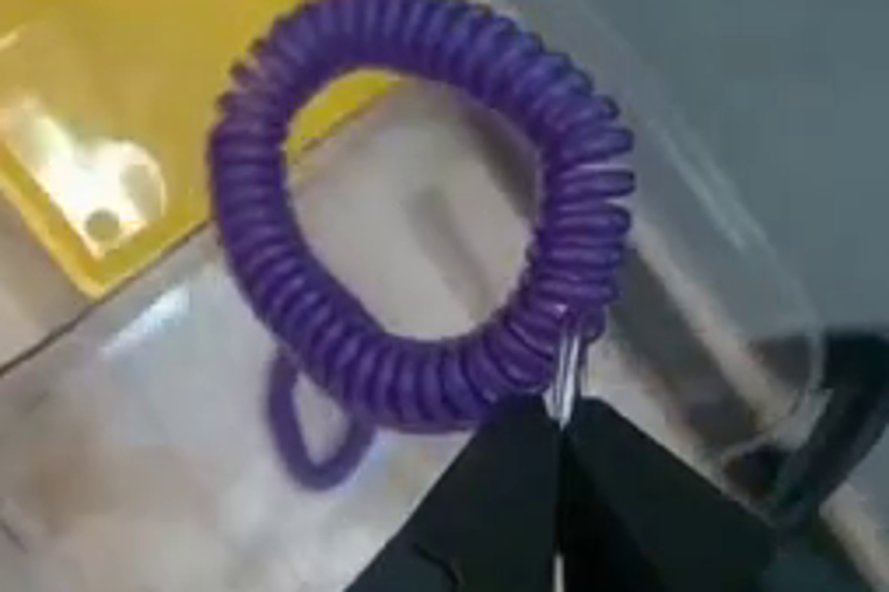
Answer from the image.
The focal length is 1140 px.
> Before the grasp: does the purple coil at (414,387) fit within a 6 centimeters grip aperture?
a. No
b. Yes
b. Yes
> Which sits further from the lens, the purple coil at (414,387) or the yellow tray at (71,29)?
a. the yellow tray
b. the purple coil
a. the yellow tray
